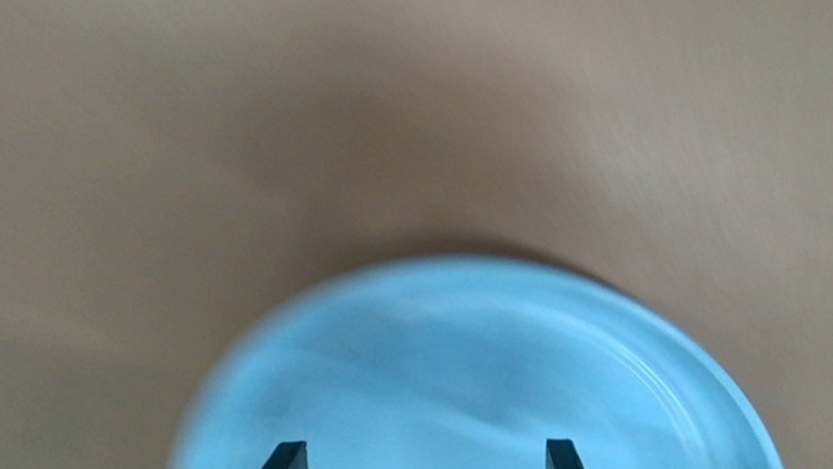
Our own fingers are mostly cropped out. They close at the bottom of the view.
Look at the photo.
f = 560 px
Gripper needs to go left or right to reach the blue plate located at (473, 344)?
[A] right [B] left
A
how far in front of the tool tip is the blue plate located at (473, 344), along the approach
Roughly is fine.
2 cm
